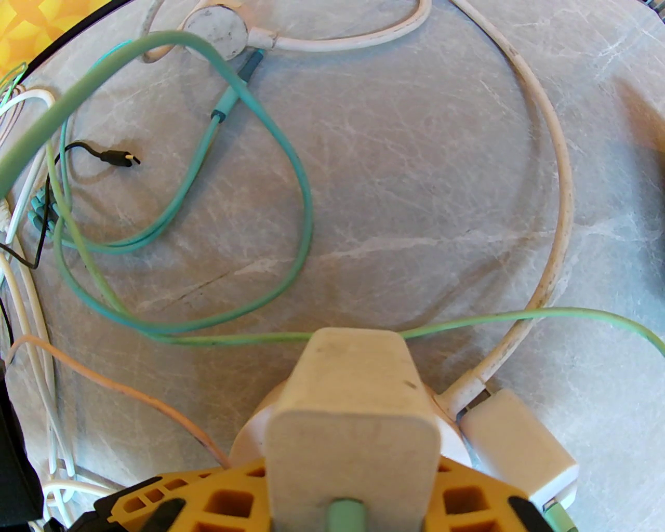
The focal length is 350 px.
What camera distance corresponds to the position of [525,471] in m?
0.09

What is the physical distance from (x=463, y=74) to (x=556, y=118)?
0.181 feet

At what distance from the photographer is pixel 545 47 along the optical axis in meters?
0.14

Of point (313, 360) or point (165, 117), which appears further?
point (165, 117)

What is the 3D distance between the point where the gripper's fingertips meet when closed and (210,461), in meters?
0.10

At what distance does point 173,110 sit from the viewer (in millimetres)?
151

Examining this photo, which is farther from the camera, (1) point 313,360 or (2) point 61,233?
(2) point 61,233

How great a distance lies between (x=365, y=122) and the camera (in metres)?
0.15

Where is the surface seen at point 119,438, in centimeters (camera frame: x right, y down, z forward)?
(-12.5, 8.8, 15.5)

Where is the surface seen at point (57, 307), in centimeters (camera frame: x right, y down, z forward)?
(-16.8, 1.3, 15.5)

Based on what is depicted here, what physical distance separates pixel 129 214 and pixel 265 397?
115 millimetres

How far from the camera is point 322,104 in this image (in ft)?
0.48

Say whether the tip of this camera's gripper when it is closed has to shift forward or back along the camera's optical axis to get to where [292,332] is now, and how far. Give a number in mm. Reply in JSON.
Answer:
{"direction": "forward", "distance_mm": 60}

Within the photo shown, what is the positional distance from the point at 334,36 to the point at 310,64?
2.4 centimetres

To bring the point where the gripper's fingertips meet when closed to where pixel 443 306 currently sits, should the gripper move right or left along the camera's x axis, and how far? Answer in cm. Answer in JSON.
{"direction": "right", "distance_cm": 4.4}

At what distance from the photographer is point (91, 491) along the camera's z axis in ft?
0.48

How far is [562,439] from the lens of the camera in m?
0.14

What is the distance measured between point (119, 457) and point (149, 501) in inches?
3.22

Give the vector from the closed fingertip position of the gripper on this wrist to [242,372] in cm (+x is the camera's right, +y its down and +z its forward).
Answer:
(-4.5, -1.0, 6.1)

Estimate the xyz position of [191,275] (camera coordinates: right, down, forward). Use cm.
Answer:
(-6.7, -0.5, 15.1)

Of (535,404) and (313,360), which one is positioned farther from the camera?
(535,404)

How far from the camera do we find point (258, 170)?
0.490 feet

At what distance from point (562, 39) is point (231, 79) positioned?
8.18 inches

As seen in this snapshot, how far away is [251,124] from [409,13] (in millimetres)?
112

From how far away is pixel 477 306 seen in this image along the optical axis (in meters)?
0.15
